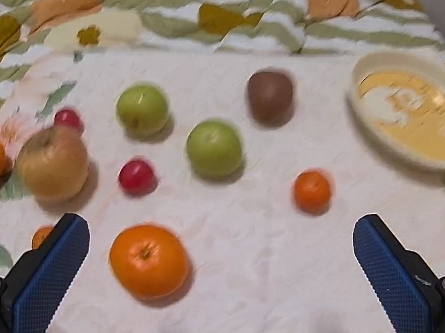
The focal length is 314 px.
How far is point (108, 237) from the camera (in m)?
0.247
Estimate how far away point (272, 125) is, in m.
0.330
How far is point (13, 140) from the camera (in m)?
0.322
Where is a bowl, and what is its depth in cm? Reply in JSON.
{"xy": [420, 113], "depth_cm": 33.2}
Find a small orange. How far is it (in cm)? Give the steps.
Position in the image: (313, 190)
Edges: (312, 169), (312, 215)
Span in pixels = 215 - 169 = 46 px
Actual span ≈ 3.9 cm
Distance from the camera = focal length · actual span / span in pixels = 314 · 3.9 / 46 = 26.6 cm
